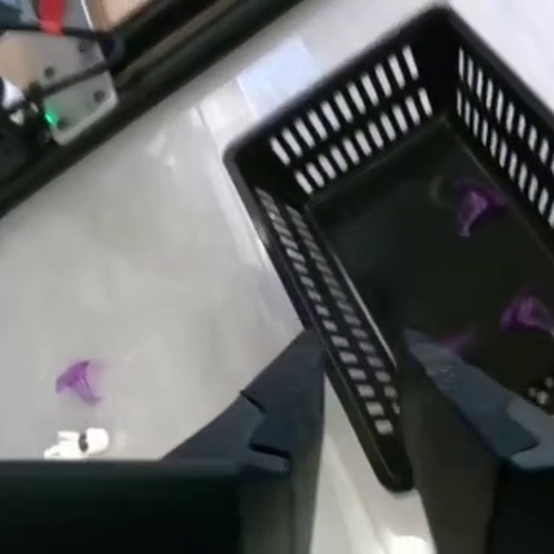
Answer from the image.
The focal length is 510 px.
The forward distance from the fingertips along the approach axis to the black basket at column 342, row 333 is 8.0 centimetres.
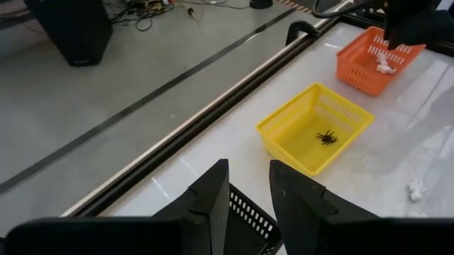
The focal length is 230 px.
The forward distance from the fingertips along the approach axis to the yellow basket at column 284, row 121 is 27.8 centimetres.
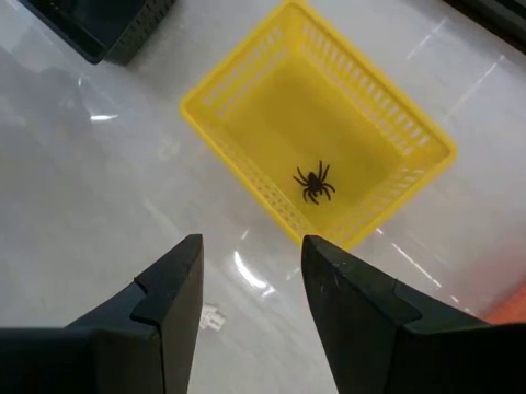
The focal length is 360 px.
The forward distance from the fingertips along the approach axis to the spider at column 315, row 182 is 17.4 centimetres.
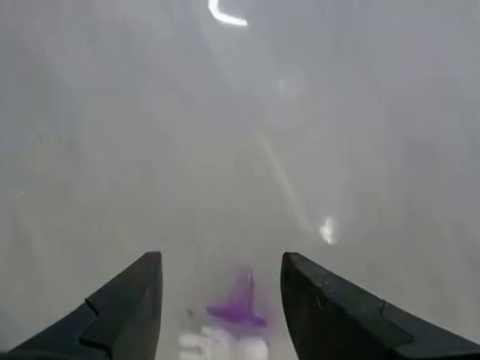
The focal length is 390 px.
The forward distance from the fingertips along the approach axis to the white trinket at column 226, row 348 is 2.3 centimetres.
